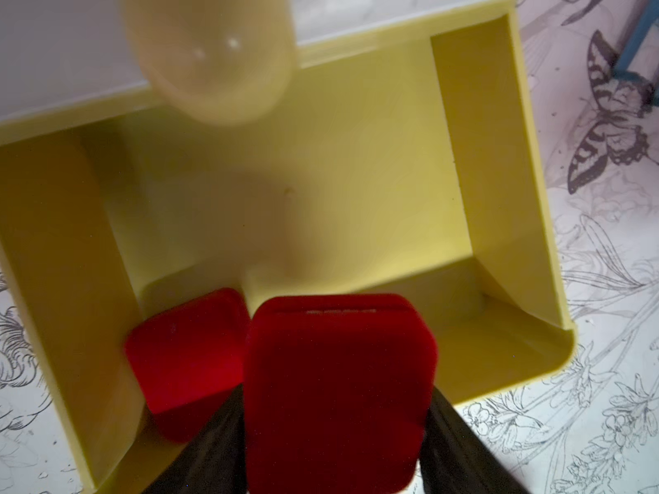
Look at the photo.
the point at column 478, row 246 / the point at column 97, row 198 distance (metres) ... 0.202
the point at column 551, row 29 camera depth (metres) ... 0.152
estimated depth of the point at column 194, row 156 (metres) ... 0.145
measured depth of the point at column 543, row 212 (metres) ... 0.102
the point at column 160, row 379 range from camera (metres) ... 0.132
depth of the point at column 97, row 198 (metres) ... 0.143
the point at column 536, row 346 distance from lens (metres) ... 0.122
